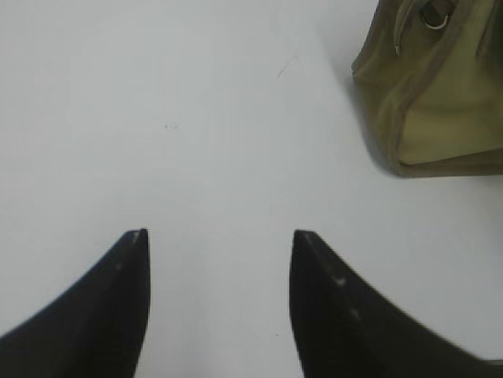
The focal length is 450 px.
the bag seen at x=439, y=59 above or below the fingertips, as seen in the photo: above
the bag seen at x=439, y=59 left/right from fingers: 167 mm right
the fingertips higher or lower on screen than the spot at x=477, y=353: higher
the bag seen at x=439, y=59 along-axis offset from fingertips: 239 mm
